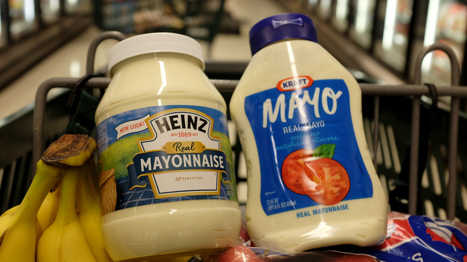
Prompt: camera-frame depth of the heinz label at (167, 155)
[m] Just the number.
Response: 0.396

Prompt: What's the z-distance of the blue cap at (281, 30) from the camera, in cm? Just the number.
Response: 44.9

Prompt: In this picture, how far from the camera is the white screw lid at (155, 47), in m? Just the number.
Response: 0.430

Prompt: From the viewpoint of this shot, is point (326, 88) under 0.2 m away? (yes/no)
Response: no

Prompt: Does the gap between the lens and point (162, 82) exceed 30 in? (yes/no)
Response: no

